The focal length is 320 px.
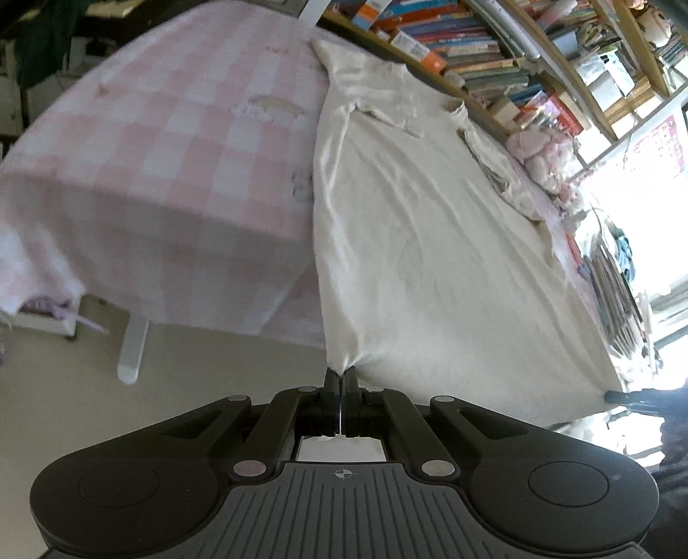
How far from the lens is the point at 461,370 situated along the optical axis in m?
0.22

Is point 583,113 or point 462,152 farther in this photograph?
point 583,113

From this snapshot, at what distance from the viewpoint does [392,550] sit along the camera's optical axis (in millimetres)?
39

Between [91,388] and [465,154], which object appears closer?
[465,154]

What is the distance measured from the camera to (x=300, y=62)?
0.34 metres

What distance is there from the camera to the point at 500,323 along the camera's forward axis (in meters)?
0.28

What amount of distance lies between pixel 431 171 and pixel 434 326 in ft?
0.71

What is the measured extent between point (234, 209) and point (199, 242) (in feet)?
0.10

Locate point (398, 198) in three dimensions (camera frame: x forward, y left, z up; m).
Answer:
(0.273, -0.047, 0.086)

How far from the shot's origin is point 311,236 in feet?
0.67

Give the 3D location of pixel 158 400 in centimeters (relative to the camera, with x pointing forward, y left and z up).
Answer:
(75.9, 52.1, -29.2)

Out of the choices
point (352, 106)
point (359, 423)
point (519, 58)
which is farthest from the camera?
point (519, 58)

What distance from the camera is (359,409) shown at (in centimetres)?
9.9

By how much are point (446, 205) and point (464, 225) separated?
3.0 cm

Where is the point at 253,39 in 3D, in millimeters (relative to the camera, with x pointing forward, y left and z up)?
(324, 127, 353)

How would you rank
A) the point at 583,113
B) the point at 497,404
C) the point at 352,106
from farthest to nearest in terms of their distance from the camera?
1. the point at 583,113
2. the point at 352,106
3. the point at 497,404

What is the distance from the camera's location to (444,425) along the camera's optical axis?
81 millimetres

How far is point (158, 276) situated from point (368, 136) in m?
0.25

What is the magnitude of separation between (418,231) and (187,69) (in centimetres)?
27.4

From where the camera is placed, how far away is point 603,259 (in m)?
0.71

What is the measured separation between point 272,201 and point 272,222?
0.76 inches

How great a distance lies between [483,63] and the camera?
2.039 feet

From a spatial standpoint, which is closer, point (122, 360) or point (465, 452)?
point (465, 452)
